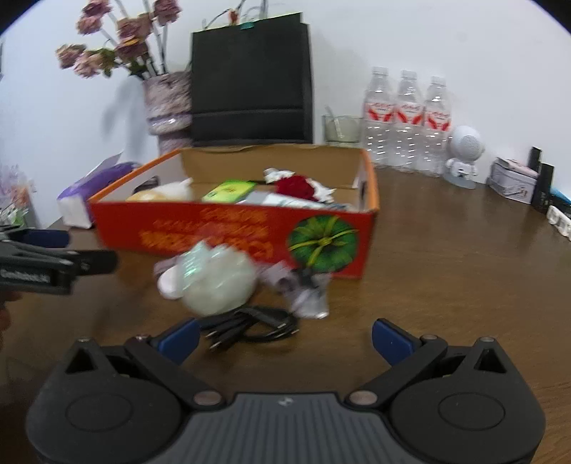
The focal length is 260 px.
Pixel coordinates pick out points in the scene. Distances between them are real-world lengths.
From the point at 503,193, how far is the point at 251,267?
0.59 m

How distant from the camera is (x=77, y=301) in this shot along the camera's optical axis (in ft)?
0.72

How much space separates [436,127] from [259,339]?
1.735 feet

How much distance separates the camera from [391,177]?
1.624ft

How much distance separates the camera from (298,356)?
17.9cm

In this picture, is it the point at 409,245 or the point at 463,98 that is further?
the point at 463,98

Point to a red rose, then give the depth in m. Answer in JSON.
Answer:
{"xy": [296, 186], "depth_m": 0.334}

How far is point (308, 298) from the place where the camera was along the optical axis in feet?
0.69

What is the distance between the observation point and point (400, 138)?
1.596 feet

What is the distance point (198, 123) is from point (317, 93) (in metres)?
0.28

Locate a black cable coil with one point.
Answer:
(257, 325)

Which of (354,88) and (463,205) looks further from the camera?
(354,88)

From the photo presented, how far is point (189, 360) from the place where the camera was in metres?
0.17

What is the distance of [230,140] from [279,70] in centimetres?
18.3

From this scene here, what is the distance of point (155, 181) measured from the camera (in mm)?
387

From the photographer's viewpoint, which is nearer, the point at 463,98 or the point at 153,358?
the point at 153,358

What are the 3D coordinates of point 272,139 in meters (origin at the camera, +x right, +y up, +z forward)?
(-0.028, 0.236, 0.497)

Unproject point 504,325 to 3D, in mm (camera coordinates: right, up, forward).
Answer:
(201, -63, 179)

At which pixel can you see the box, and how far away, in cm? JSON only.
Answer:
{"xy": [228, 232], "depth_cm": 23.9}

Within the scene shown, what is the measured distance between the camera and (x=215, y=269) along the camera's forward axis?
0.19 meters
